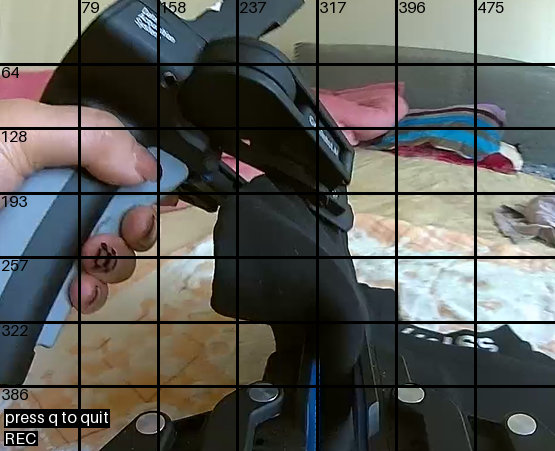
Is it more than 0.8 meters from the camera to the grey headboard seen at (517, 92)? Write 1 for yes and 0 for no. 1
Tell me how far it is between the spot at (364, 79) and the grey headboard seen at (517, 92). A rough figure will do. 0.91 meters
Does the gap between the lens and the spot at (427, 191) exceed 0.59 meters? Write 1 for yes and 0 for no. 1
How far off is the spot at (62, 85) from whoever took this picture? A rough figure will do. 0.11 meters
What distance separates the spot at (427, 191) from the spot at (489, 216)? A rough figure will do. 0.22 meters
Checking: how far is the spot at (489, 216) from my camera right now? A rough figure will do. 0.73 meters
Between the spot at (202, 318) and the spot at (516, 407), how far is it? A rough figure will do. 0.28 meters
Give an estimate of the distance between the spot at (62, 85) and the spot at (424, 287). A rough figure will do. 0.41 meters
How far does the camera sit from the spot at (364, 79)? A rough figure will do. 2.03 meters
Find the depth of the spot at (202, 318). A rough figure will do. 0.34 meters
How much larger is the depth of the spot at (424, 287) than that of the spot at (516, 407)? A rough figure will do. 0.21 meters
